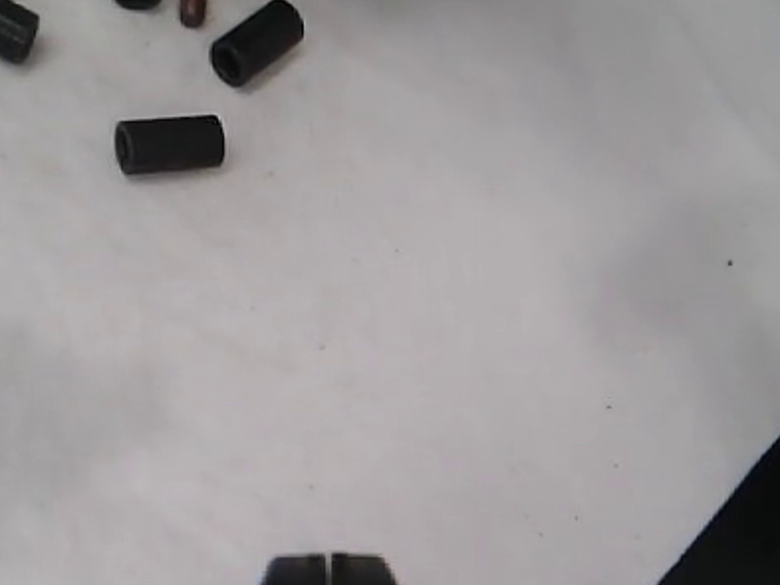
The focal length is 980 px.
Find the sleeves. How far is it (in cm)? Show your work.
Location: (169, 143)
Edge pixels: (116, 149), (223, 141)
Size in pixels = sqrt((223 - 116)^2 + (149 - 141)^2) = 107 px
Actual size ≈ 3.6 cm
Depth = focal length * actual size / size in pixels = 980 * 3.6 / 107 = 33.0 cm
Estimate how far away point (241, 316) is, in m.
0.34
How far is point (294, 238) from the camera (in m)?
0.35
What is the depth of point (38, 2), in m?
0.34
